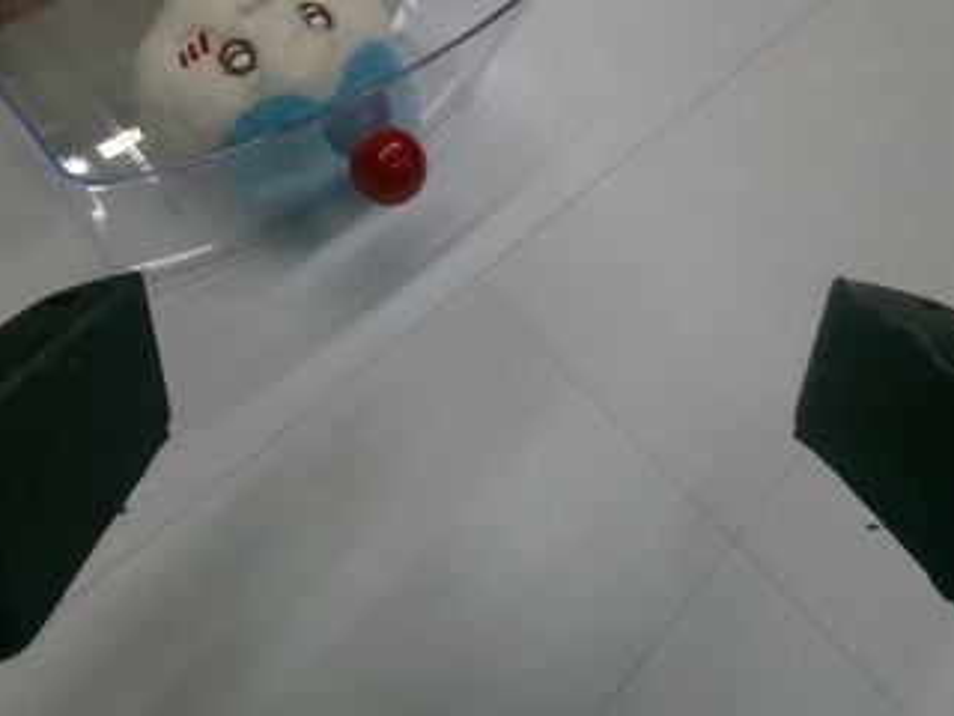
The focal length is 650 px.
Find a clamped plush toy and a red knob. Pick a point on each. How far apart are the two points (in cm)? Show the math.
Clamped plush toy: pixel (251, 64), depth ≈ 14.0 cm
Red knob: pixel (389, 159), depth ≈ 14.1 cm
Difference across the image ≈ 3.6 cm
Depth difference = 14.1 − 14.0 = 0.1 cm
Total distance = √(difference across the image² + depth difference²) = √(3.6² + 0.1²) = 3.6 cm
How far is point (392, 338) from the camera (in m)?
0.164
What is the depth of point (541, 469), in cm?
15.8
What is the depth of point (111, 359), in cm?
7.5
